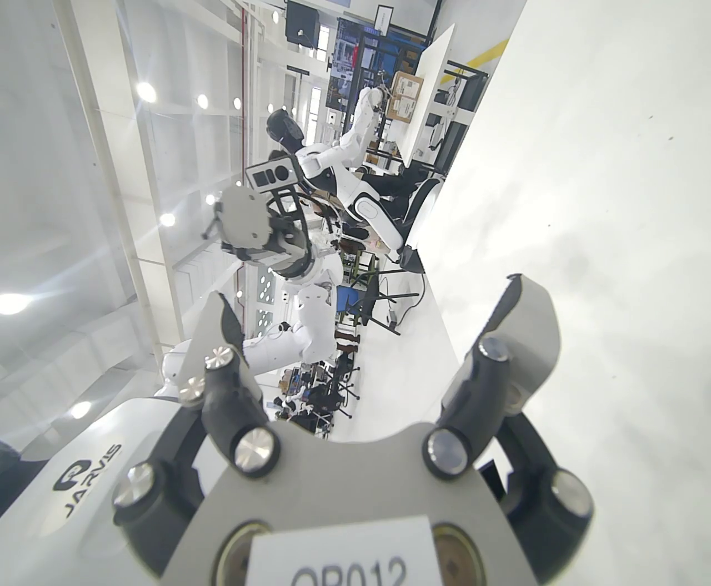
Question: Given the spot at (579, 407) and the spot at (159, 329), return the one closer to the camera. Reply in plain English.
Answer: The spot at (579, 407) is closer to the camera.

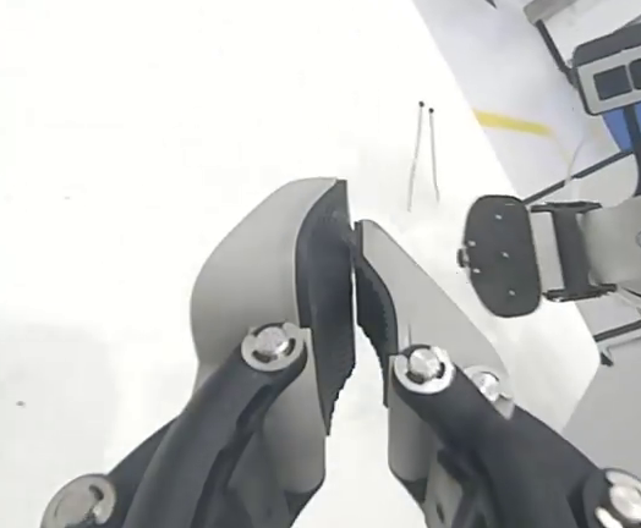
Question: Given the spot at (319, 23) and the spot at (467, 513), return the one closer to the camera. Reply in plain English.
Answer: The spot at (467, 513) is closer to the camera.

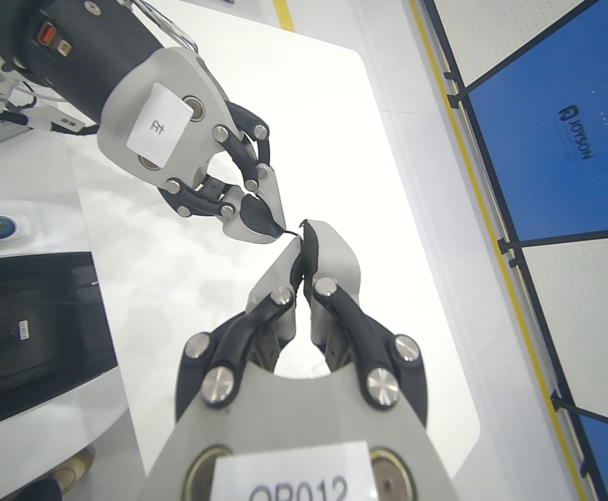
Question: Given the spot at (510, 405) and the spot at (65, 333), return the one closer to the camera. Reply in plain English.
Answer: The spot at (65, 333) is closer to the camera.

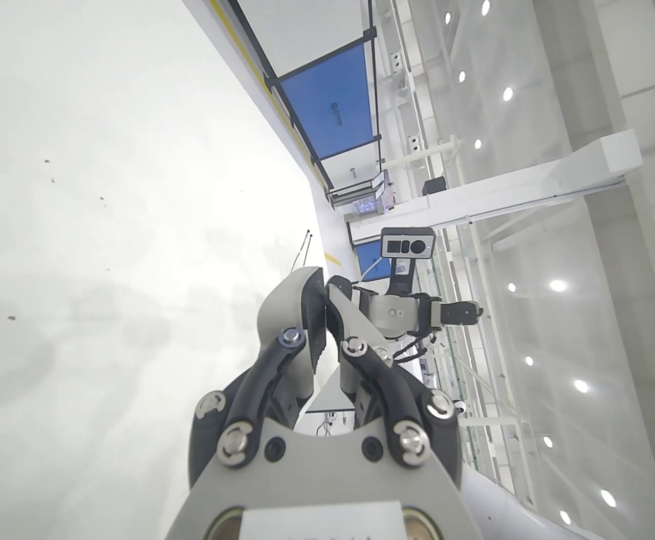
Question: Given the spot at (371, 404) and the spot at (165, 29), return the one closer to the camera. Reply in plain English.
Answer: The spot at (371, 404) is closer to the camera.

